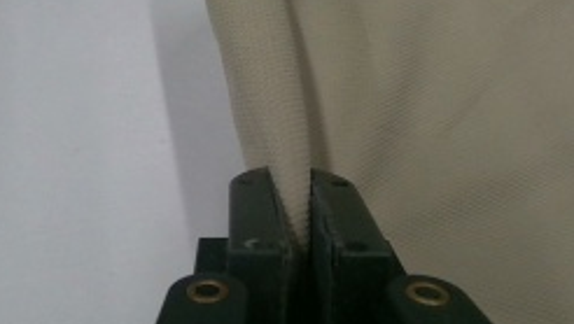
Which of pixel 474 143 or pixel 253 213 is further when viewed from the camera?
pixel 474 143

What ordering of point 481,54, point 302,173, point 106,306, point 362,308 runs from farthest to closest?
point 481,54, point 106,306, point 302,173, point 362,308

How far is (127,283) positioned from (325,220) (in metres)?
0.067

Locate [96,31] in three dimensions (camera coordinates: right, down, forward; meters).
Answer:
(-0.061, -0.042, 0.158)

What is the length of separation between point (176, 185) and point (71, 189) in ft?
0.094

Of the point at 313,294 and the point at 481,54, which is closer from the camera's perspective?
the point at 313,294

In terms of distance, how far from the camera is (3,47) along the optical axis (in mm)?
152

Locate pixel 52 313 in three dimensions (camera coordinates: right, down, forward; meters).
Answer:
(-0.058, 0.037, 0.119)

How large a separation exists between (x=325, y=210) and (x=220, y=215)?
56 mm

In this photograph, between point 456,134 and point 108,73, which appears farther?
point 108,73

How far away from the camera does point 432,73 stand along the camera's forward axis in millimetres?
138

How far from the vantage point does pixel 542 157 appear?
12.1 cm

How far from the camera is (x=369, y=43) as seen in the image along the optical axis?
0.141 metres

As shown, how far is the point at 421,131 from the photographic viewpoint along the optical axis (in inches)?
4.96

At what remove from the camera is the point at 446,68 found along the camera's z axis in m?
0.140

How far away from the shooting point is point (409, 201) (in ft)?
0.372

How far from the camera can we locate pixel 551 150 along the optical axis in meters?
0.123

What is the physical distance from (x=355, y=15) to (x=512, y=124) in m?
0.052

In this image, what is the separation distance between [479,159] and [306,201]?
0.048 meters

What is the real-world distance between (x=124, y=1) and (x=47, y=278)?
0.093 metres

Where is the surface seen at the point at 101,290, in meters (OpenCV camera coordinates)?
(-0.047, 0.032, 0.123)

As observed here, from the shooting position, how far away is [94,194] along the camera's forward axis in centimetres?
13.4

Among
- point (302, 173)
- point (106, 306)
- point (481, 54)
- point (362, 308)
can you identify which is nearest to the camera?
point (362, 308)
